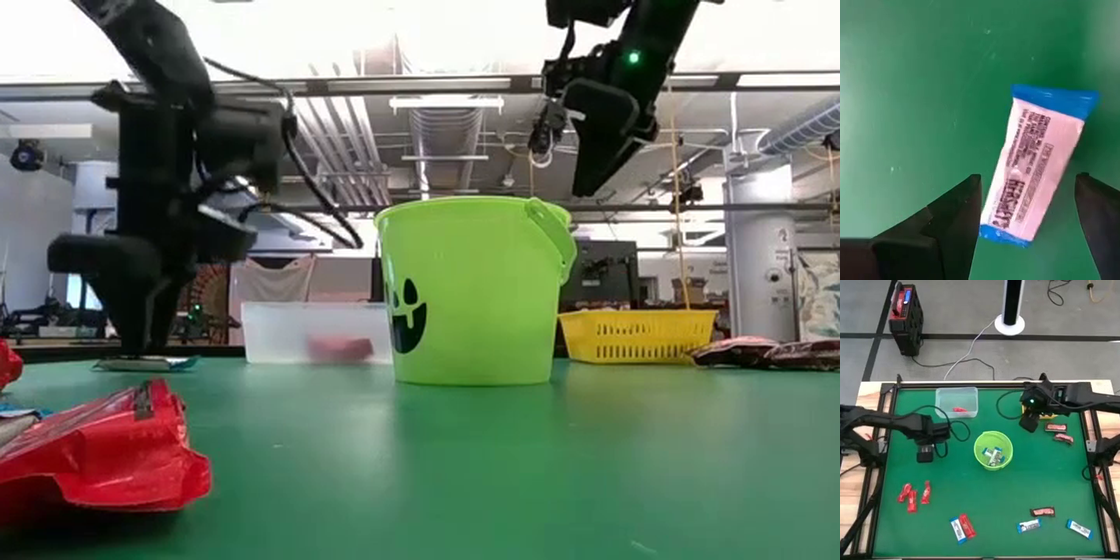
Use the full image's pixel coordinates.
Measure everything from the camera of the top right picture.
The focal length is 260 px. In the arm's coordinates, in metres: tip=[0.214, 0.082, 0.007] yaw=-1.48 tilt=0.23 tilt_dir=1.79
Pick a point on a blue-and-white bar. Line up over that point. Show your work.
Blue-and-white bar: at (1039, 166)
Going straight down, the gripper lands at: (1031, 178)
Offset right in the picture ≈ 0.004 m
Offset up in the picture ≈ 0.006 m
Picture right, in the arm's axes = (cos(yaw), sin(yaw)) = (cos(-1.48), sin(-1.48)) = (0.091, -0.996)
Picture up, in the arm's axes = (-sin(yaw), cos(yaw)) = (0.996, 0.091)
Move = offset right * picture right + offset up * picture up = 0.004 * (0.091, -0.996) + 0.006 * (0.996, 0.091) = (0.006, -0.003) m
New position = tip + move = (0.214, 0.082) + (0.006, -0.003) = (0.220, 0.079) m
Distance to move = sqrt(0.006^2 + (-0.003)^2) = 0.007 m
Lined up to begin with (within 0.02 m)? 0.007 < 0.02, so yes
